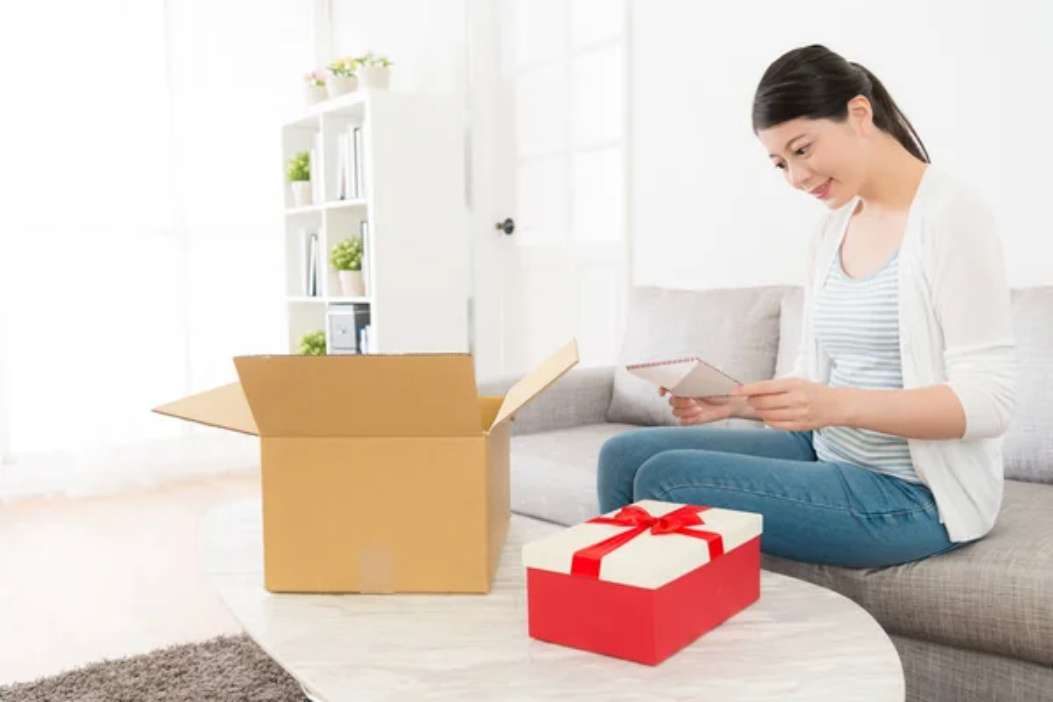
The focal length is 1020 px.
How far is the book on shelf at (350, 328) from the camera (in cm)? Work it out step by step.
Edge pixels: (348, 302), (348, 354)
Actual span ~ 20.1 cm
Span in pixels = 354 - 302 = 52 px
Distance = focal length * actual span / span in pixels = 1020 * 20.1 / 52 = 394.3 cm
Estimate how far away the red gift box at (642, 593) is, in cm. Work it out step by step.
Edge pixels: (525, 582), (759, 582)
Actual span ~ 24.0 cm
Span in pixels = 759 - 525 = 234 px
Distance = focal length * actual span / span in pixels = 1020 * 24.0 / 234 = 104.6 cm
